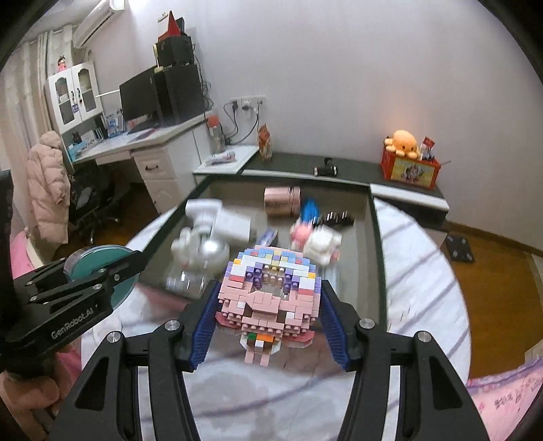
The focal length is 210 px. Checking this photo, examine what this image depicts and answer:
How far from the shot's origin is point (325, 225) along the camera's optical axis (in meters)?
0.285

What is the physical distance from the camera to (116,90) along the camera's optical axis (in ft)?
4.030

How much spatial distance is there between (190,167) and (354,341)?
1.260 metres

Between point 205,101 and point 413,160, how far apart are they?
1323 millimetres

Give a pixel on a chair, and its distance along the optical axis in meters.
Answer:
(101,198), 1.365 meters

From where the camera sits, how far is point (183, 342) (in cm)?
6.7

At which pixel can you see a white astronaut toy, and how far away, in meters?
(200, 247), 0.247 meters

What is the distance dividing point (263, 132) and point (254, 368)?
116.3 centimetres

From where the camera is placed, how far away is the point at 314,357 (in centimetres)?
17.8

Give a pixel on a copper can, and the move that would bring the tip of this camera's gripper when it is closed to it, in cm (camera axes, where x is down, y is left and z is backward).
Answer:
(281,200), offset (-8.4, -2.0, -17.8)

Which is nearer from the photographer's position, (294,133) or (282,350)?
(282,350)

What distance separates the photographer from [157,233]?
254mm

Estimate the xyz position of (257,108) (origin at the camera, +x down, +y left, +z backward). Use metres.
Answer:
(-0.780, 0.061, -1.145)

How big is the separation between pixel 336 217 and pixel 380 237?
0.303 feet

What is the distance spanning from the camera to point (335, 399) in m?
0.141

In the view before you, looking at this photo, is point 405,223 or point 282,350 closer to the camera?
point 282,350

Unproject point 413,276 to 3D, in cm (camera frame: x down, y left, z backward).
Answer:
(5.9, -19.4, -22.4)

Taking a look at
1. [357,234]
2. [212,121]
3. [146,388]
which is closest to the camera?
[146,388]

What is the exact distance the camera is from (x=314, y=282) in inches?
3.97

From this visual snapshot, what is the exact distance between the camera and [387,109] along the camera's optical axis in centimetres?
89.3
